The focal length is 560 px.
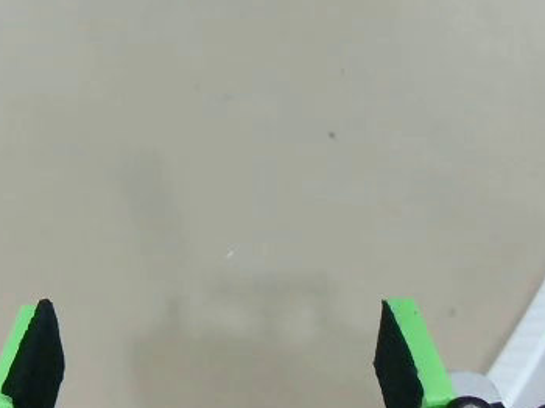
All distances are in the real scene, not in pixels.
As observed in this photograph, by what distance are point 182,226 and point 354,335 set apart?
14.1 centimetres

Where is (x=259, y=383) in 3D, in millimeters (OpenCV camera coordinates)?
(-8, 123, 374)

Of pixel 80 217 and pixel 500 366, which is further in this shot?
pixel 80 217

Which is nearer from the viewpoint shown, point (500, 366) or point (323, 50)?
point (500, 366)

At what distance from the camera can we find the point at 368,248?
393 millimetres

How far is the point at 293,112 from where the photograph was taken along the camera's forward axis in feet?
1.350

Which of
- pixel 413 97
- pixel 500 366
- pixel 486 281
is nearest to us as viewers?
pixel 500 366

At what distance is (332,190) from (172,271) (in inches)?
4.95

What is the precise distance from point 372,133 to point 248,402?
21.0 centimetres

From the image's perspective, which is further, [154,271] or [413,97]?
[413,97]

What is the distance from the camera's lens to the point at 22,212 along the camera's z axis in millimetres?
392

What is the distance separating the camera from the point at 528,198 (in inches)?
15.85

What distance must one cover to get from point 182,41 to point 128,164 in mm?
105

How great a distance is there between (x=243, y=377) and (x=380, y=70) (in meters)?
0.246

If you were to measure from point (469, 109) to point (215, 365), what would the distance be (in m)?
0.265

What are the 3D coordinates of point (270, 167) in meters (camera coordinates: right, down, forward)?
(-0.002, -0.026, 0.403)

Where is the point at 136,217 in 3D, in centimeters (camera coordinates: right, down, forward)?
(-9.6, 1.0, 39.4)

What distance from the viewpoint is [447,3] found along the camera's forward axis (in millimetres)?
433

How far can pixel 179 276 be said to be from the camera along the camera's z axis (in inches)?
15.22

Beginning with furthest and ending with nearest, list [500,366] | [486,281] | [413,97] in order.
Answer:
[413,97] → [486,281] → [500,366]

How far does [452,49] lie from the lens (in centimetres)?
42.5

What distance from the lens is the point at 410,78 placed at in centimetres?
41.9

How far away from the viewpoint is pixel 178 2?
1.406ft
